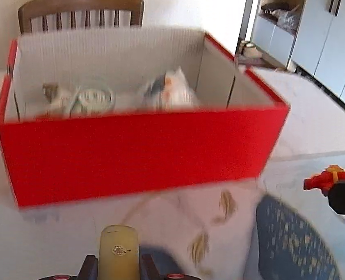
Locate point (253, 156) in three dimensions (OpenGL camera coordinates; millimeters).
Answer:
(91, -17, -339)

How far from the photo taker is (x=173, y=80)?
0.37 metres

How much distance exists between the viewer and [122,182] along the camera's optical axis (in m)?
0.30

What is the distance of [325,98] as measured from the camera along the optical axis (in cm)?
63.6

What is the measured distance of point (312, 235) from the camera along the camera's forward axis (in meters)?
0.32

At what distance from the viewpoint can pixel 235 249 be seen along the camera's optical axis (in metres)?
0.29

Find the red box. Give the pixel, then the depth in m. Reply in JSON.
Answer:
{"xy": [137, 149], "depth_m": 0.274}

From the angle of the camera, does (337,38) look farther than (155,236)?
Yes

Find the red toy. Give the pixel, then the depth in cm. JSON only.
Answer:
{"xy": [326, 178], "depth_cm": 17.1}

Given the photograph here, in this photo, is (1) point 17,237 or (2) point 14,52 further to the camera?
(2) point 14,52

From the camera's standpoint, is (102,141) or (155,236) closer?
(102,141)

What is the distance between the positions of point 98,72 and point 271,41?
2819mm

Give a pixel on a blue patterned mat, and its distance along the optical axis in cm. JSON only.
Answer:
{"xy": [297, 252], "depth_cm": 29.5}

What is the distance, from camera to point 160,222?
0.30 m

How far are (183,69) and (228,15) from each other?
1021 mm

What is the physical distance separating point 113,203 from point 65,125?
110mm

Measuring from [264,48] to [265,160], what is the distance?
2931mm

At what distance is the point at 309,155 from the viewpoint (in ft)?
1.45

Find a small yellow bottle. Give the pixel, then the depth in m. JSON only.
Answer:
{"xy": [119, 268], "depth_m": 0.136}

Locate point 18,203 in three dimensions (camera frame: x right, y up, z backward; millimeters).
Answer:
(-150, -60, -270)

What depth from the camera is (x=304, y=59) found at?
8.268ft
